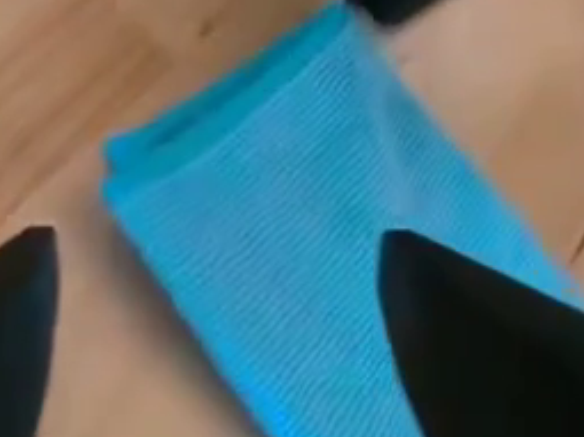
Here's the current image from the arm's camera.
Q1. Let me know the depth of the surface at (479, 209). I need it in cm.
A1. roughly 24.0cm

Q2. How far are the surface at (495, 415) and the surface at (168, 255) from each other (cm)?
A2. roughly 10.1cm

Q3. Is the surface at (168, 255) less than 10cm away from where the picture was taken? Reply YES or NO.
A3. NO

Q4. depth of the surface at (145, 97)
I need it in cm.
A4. roughly 19.3cm

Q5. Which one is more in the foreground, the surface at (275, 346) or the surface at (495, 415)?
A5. the surface at (495, 415)

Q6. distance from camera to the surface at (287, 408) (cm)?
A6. roughly 18.3cm

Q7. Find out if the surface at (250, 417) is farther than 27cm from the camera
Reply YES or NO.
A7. NO

